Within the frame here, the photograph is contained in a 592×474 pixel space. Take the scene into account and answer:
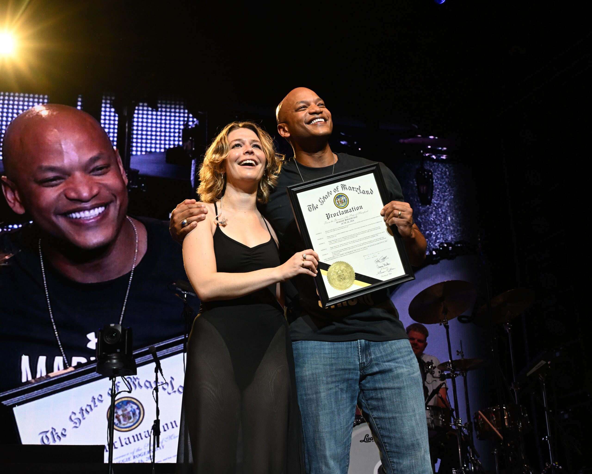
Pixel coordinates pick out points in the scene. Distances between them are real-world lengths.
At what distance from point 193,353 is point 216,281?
0.78 feet

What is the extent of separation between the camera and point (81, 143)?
479 cm

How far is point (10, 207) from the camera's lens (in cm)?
464

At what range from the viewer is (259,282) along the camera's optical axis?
1.73 meters

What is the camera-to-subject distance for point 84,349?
14.7ft

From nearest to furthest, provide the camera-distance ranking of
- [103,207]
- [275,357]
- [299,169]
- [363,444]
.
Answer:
1. [275,357]
2. [299,169]
3. [363,444]
4. [103,207]

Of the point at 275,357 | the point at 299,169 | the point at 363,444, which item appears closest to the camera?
the point at 275,357

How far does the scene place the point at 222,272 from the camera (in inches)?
72.4

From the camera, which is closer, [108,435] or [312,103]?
[312,103]

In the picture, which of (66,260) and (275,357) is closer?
(275,357)

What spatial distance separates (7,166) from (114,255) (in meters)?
1.16

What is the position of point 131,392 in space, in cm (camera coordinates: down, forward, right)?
(128, 448, -135)

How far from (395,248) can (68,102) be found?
4.01 meters

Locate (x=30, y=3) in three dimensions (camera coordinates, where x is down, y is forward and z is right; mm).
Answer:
(-2111, 4926, -2400)

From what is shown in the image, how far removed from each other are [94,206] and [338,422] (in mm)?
3637

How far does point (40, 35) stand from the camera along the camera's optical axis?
4.95m

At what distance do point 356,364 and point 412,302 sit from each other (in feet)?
9.58

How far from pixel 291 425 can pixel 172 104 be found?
4.01 meters

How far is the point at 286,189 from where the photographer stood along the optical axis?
2.05 metres

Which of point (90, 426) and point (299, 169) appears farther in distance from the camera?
point (90, 426)

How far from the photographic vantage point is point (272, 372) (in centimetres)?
175

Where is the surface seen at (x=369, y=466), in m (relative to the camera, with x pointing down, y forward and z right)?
(1.71, 4.05, 0.55)

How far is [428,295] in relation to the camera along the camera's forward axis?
4.66m
